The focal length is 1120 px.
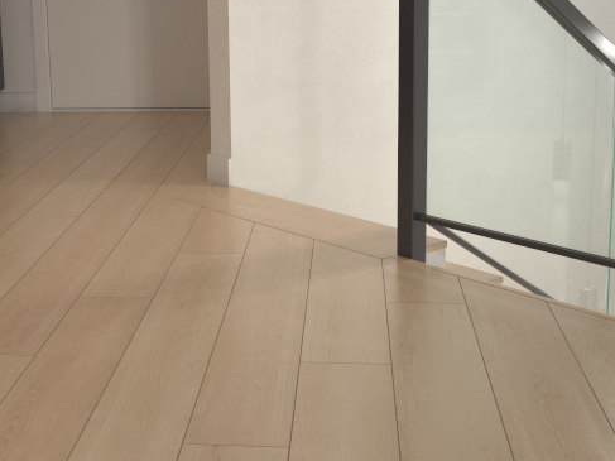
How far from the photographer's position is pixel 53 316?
8.22ft

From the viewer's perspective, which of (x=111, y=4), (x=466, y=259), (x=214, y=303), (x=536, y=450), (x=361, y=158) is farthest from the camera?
(x=111, y=4)

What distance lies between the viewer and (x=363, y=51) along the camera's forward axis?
406 centimetres

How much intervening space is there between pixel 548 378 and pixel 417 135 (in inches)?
34.0

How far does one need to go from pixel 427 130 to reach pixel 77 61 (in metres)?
2.85

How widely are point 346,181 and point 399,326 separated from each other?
1.71 metres

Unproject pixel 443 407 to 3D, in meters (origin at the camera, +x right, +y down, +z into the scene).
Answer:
(0.24, 0.31, 2.06)

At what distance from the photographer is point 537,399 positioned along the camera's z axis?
2095 millimetres

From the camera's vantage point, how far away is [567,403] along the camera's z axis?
6.83 ft

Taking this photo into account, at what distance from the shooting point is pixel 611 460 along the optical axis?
187 centimetres

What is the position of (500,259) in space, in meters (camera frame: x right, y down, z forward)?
(0.54, 0.08, 3.24)

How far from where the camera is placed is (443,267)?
10.2 ft

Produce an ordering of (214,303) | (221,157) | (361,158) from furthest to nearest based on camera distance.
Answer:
(361,158)
(221,157)
(214,303)

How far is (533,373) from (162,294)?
897mm

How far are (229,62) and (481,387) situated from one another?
181 cm

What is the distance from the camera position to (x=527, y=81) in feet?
8.52

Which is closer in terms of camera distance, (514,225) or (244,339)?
(244,339)

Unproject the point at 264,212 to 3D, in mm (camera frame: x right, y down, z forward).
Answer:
(-131, -54, 3403)

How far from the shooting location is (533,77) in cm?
258

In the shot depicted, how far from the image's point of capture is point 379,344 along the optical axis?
7.73 ft

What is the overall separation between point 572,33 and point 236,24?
56.1 inches
